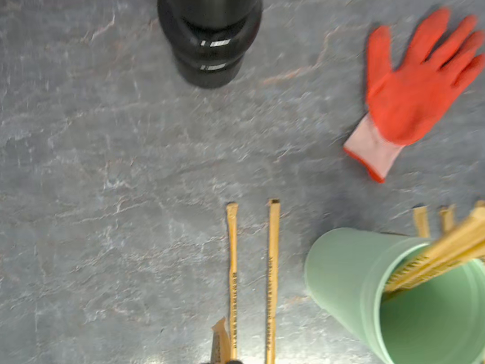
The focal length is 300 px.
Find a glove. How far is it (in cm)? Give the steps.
Location: (411, 95)
Endpoints: (367, 47), (443, 115)
Size in pixels = sqrt((443 - 367)^2 + (115 - 47)^2) = 102 px
Real size ≈ 12.7 cm
Distance from the camera = focal length * real size / size in pixels = 300 * 12.7 / 102 = 37.4 cm
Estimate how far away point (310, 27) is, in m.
0.394
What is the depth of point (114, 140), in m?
0.383
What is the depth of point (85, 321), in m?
0.382
